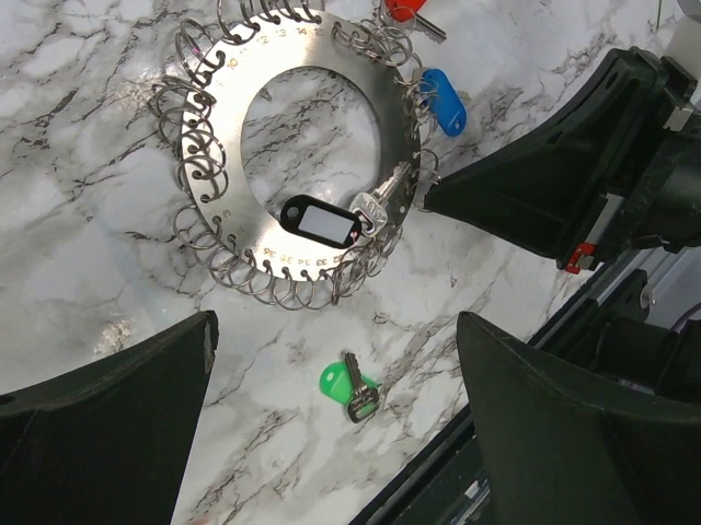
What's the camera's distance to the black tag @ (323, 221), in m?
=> The camera is 0.235 metres from the black tag @ (323, 221).
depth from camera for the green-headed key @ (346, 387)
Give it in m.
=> I'd say 0.274 metres.
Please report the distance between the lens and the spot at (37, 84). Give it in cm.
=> Somewhere near 16.2 centimetres.
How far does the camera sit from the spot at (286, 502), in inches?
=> I'd estimate 10.5 inches.
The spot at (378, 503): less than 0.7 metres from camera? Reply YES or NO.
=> YES
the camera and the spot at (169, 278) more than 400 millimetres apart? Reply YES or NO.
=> NO
